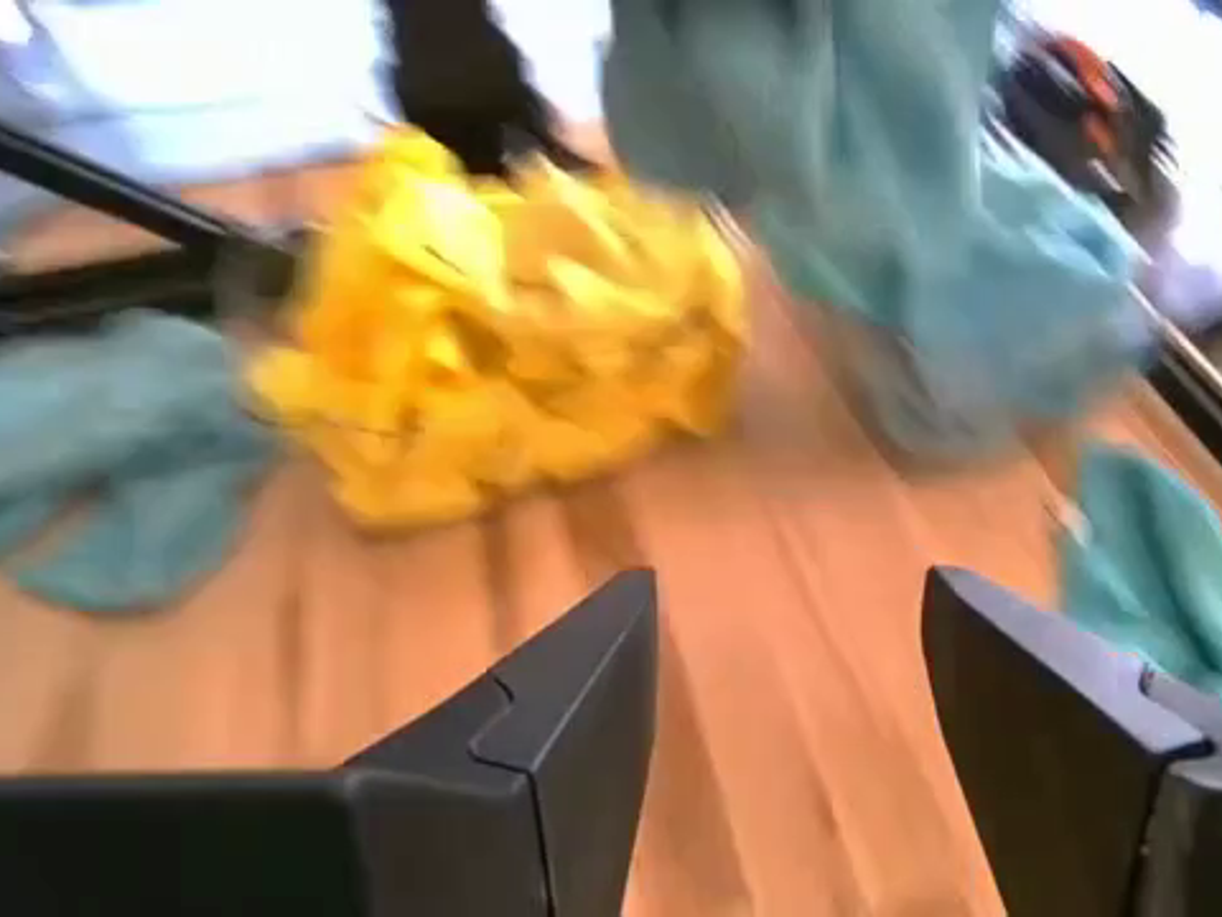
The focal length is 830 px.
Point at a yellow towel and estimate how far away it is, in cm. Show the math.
Location: (520, 314)
Edge pixels: (297, 306), (726, 405)
Apparent span = sqrt((726 - 297)**2 + (405 - 306)**2) = 440 px
True span ~ 22.9 cm
Depth = focal length * true span / apparent span = 830 * 22.9 / 440 = 43.2 cm
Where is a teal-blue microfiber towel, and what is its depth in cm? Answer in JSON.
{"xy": [103, 416], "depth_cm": 48.1}
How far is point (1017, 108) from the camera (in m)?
1.274
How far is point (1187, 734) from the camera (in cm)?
6.3
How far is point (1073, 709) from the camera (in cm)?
7.0
